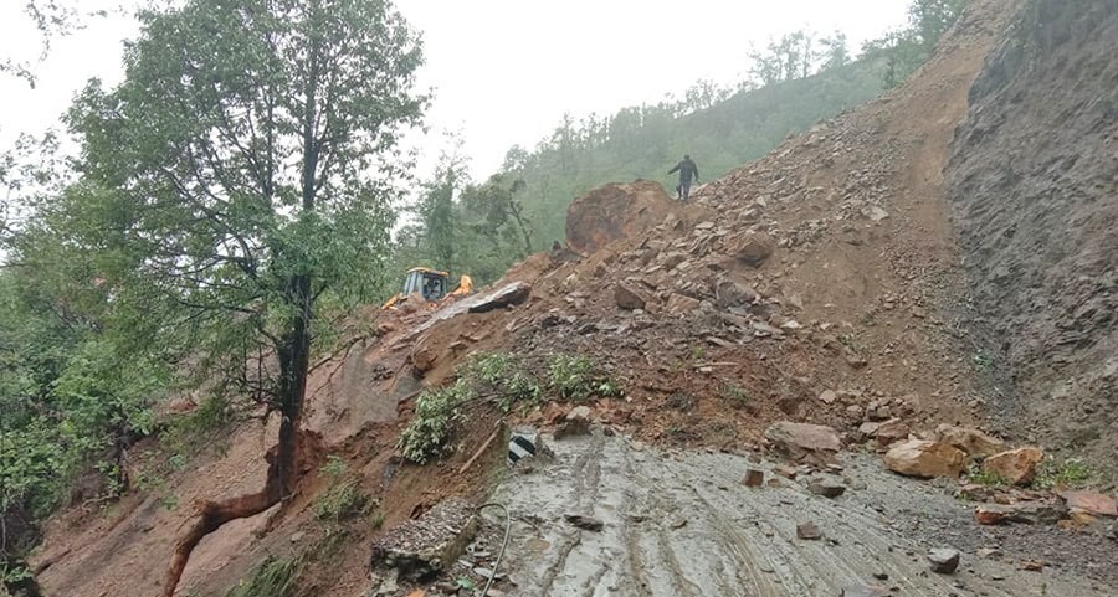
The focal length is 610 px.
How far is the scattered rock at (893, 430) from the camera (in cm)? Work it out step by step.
Endpoints: (873, 438), (908, 425)
Actual span: about 36.2 cm
Apparent span = sqrt((908 - 873)^2 + (438 - 425)^2) = 37 px
Distance = focal length * actual span / apparent span = 610 * 36.2 / 37 = 596.8 cm
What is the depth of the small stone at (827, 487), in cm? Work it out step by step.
Endpoints: (809, 482), (844, 493)
Actual span: about 27.4 cm
Apparent span = sqrt((844 - 809)^2 + (493 - 482)^2) = 37 px
Distance = focal length * actual span / apparent span = 610 * 27.4 / 37 = 451.7 cm
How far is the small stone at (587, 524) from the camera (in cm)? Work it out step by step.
Endpoints: (564, 519), (604, 526)
Actual span: about 25.7 cm
Apparent span = sqrt((604 - 564)^2 + (526 - 519)^2) = 41 px
Distance = focal length * actual span / apparent span = 610 * 25.7 / 41 = 382.4 cm
